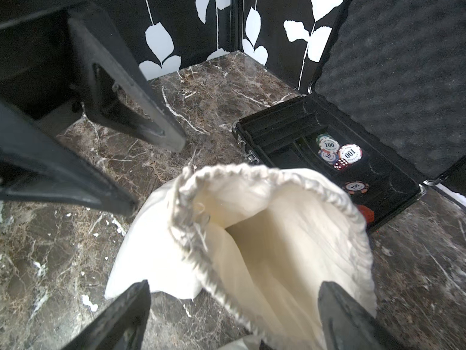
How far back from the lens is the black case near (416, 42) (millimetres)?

Maybe 300 mm.

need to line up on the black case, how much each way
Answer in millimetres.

You'd go 271 mm to the right and 118 mm up.

